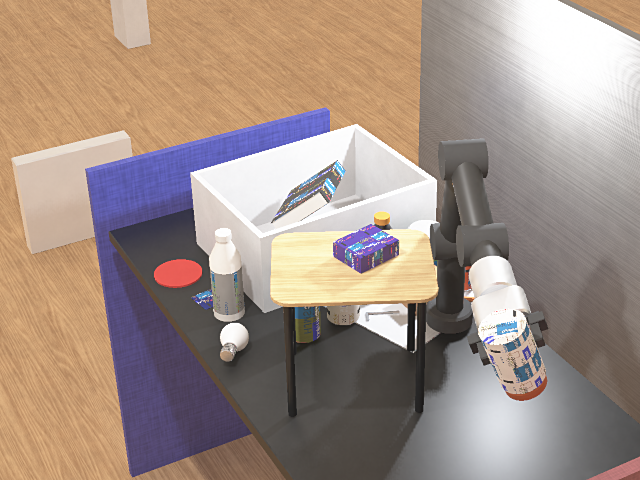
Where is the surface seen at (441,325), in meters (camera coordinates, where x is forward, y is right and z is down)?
(2.217, 0.225, 0.158)

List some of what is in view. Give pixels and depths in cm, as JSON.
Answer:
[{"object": "bulb", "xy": [233, 340], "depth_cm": 216.5}, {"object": "book", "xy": [309, 196], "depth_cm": 233.8}]

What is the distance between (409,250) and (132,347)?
1.03 metres

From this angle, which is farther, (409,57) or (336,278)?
(409,57)

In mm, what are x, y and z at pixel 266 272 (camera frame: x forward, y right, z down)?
(2260, -101, 61)

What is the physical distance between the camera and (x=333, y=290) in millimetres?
1924

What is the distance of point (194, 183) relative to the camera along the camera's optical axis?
2432mm

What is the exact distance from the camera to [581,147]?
2321mm

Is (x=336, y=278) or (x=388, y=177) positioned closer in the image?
(x=336, y=278)

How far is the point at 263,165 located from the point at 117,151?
1.49 meters

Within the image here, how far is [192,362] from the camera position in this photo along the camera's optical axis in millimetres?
2939

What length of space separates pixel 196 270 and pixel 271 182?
260mm

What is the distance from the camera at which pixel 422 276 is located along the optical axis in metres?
1.95

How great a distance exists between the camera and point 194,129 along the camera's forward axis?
4671 millimetres

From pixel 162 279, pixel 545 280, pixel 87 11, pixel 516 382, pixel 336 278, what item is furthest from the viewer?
pixel 87 11

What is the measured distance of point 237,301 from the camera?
7.439 ft

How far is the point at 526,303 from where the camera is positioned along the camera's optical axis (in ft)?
5.82

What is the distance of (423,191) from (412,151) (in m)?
2.11
